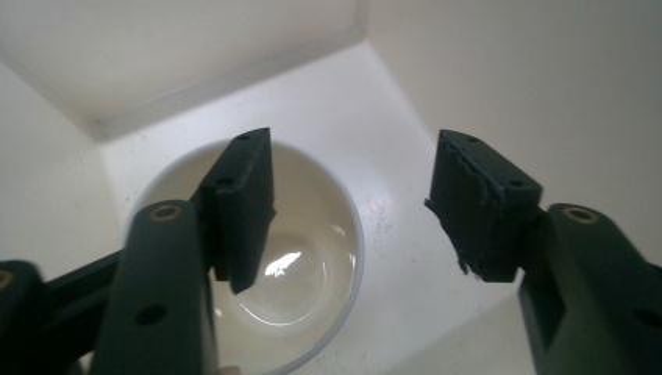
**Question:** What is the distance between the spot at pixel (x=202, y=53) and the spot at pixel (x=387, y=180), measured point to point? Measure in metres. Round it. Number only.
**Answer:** 0.15

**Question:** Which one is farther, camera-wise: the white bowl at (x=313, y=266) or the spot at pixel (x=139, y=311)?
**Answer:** white bowl at (x=313, y=266)

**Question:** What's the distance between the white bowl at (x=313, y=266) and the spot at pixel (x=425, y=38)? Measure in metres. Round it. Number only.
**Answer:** 0.15

